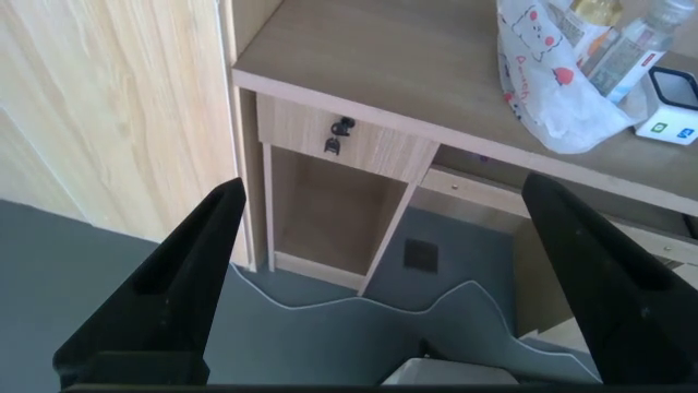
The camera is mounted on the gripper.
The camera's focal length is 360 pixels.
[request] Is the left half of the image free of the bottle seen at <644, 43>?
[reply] yes
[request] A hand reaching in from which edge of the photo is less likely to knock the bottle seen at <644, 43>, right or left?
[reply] left
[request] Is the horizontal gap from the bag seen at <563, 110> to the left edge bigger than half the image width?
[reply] yes
